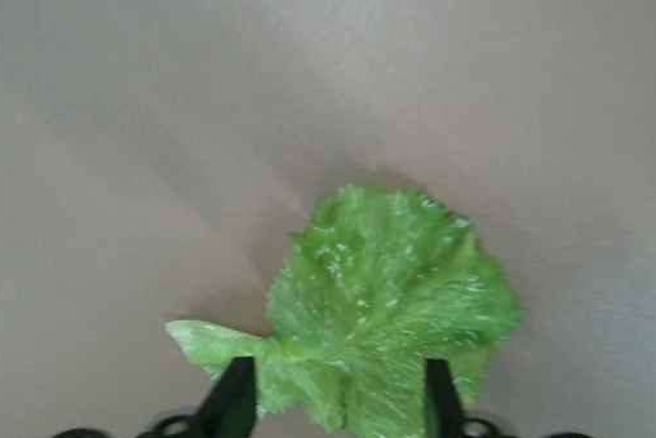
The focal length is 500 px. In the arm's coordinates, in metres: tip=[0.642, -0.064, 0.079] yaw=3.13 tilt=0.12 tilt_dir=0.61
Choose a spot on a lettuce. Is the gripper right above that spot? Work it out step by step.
Lettuce: at (389, 284)
Where the gripper would land: (363, 317)
Error right in the picture ≈ 0.013 m
Error up in the picture ≈ 0.016 m
Picture right, in the arm's axes = (cos(yaw), sin(yaw)) = (cos(3.13), sin(3.13)) = (-1.000, 0.012)
Picture up, in the arm's axes = (-sin(yaw), cos(yaw)) = (-0.012, -1.000)
Move = error right × picture right + error up × picture up = 0.013 × (-1.000, 0.012) + 0.016 × (-0.012, -1.000) = (-0.013, -0.016) m
Target = tip + move = (0.642, -0.064) + (-0.013, -0.016) = (0.629, -0.080) m
Distance to move = √((-0.013)² + (-0.016)²) = 0.021 m
Lined up (within 0.02 m)? 0.021 ≥ 0.02, so no
